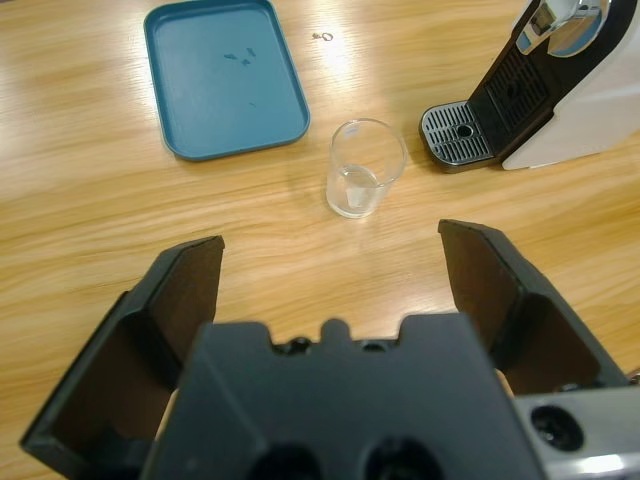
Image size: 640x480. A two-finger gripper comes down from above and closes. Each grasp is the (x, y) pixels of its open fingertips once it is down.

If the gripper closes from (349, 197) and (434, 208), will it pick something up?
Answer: No

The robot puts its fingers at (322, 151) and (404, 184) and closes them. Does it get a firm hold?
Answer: Yes

